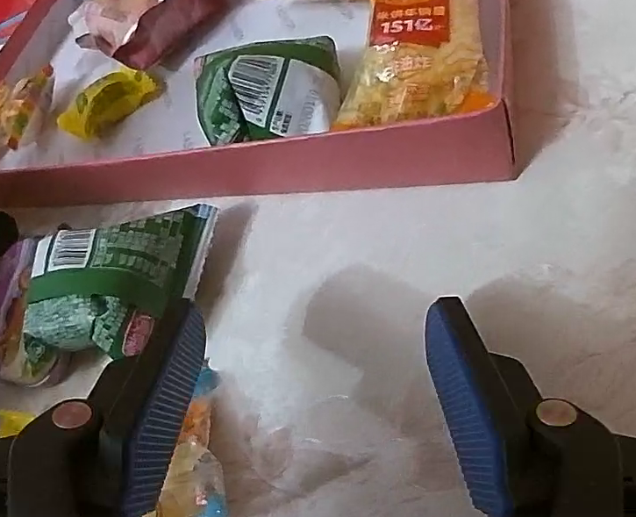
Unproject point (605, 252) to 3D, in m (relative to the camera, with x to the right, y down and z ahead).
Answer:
(0.075, 0.001, 0.127)

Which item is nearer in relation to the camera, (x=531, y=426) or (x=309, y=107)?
(x=531, y=426)

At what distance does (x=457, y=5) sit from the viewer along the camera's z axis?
15.4 cm

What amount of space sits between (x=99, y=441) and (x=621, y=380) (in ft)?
0.364

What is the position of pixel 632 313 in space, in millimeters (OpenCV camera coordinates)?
(77, 16, 117)

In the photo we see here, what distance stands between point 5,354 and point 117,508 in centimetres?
13.4

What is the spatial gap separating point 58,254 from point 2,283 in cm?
6.1

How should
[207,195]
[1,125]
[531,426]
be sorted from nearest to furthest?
1. [531,426]
2. [207,195]
3. [1,125]

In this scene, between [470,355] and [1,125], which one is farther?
[1,125]

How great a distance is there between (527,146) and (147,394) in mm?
124

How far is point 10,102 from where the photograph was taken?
0.242 metres

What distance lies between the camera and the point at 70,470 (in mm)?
66

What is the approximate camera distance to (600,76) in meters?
0.149

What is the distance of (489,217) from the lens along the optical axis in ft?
0.474

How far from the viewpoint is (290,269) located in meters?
0.162

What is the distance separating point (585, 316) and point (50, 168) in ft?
0.610

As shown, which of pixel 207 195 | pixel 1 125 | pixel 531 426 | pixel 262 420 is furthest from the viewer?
pixel 1 125

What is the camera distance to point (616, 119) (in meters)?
0.140

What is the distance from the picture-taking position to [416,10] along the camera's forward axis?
158 millimetres

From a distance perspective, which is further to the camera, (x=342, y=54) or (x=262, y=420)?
(x=342, y=54)

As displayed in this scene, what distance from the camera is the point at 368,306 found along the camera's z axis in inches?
5.79

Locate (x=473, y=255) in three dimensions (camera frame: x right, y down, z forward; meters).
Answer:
(0.042, 0.000, 0.142)
